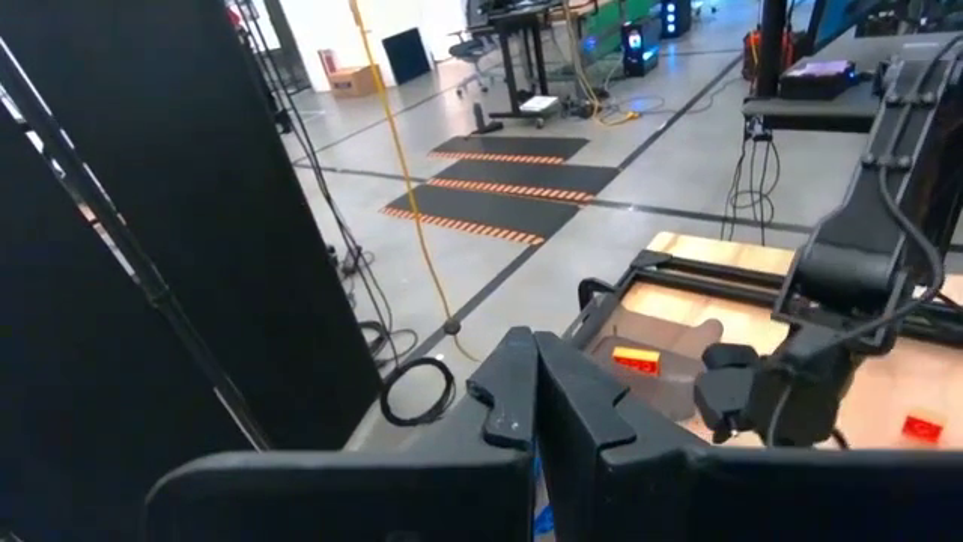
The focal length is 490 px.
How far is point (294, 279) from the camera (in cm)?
150.8
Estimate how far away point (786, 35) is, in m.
1.11
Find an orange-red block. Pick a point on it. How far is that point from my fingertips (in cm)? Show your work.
Where the fingertips would meet: at (530, 361), depth ≈ 11.0 cm
Orange-red block: at (634, 359), depth ≈ 70.3 cm
Forward = object depth - fingertip depth = 70.3 - 11.0 = 59.3 cm
Right of the fingertips ≈ 20.5 cm
Down from the fingertips ≈ 10.1 cm
Distance = √(forward² + right² + down²) = √(59.3² + 20.5² + 10.1²) = 63.6 cm
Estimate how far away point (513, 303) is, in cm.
237.8
